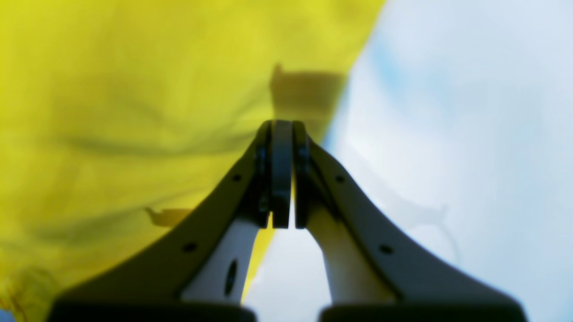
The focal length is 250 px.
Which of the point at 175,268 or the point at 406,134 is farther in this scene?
the point at 406,134

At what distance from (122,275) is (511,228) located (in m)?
0.21

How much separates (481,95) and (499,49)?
0.068ft

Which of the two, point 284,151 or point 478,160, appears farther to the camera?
point 478,160

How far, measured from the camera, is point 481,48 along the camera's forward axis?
112 mm

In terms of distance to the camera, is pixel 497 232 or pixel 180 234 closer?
pixel 180 234

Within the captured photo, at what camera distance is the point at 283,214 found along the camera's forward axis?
9.2 cm

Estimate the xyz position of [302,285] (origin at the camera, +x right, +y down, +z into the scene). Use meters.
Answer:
(0.011, 0.089, 0.174)

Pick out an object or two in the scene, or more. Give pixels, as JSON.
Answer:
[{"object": "cloth", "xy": [134, 111]}]

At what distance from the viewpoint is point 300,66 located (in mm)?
118

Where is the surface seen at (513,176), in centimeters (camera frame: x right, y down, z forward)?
(13.2, 0.9, 14.1)

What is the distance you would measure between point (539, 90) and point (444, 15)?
6.6cm

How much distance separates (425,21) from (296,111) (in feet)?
0.23

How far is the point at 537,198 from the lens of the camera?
0.15 m

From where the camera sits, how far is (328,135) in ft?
0.42

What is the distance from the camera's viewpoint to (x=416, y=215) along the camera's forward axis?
0.15 metres

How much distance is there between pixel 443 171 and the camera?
5.44 inches

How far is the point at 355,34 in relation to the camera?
4.34 inches
